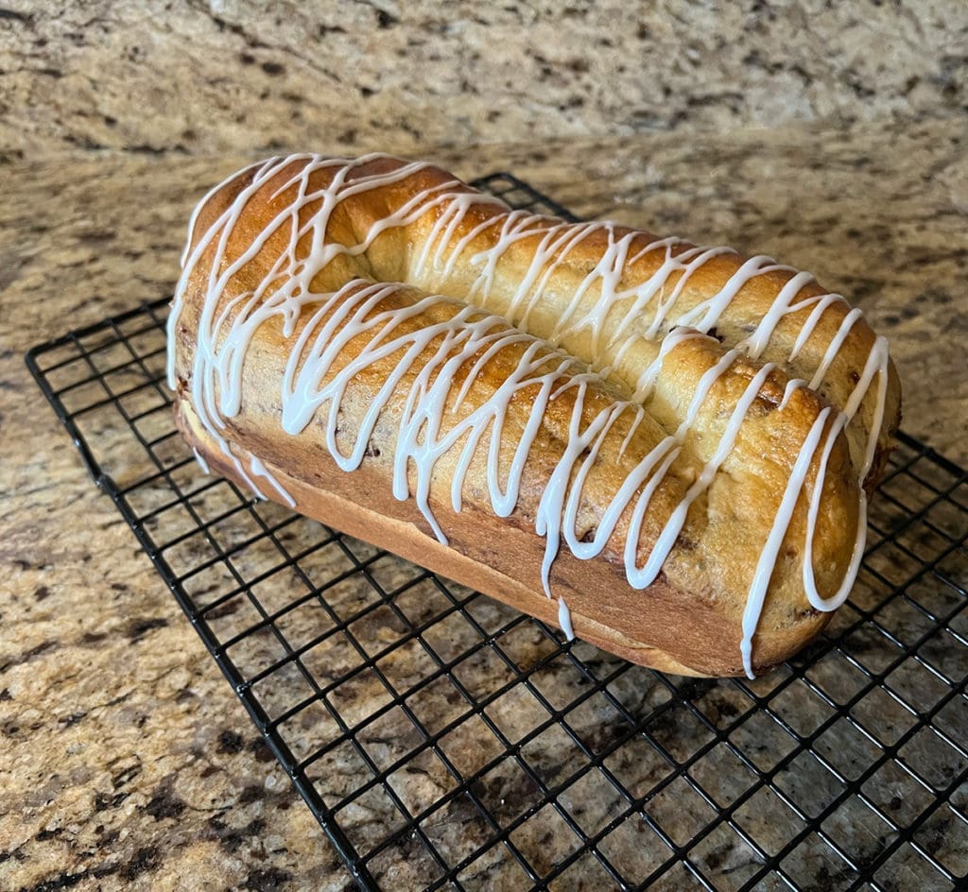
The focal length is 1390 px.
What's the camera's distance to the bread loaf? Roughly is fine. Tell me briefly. It's 39 cm away.
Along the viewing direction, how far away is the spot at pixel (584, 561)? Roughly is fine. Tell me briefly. About 38 cm.
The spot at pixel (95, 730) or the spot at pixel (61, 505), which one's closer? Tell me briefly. It looks like the spot at pixel (95, 730) is nearer.
